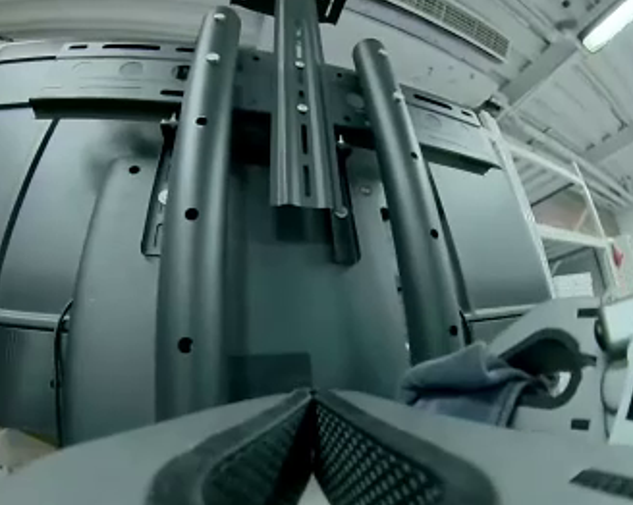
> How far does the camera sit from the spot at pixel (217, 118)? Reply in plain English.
23.3 cm.
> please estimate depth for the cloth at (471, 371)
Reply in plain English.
Somewhere near 15.9 cm.
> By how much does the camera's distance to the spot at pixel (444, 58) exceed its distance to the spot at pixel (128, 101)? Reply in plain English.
Just about 119.5 cm.
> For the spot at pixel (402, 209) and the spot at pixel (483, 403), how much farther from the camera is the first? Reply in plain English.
That's about 12.4 cm.
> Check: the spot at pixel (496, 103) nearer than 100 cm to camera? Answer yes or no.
No.
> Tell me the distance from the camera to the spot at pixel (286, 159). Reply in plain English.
Around 29.4 cm.
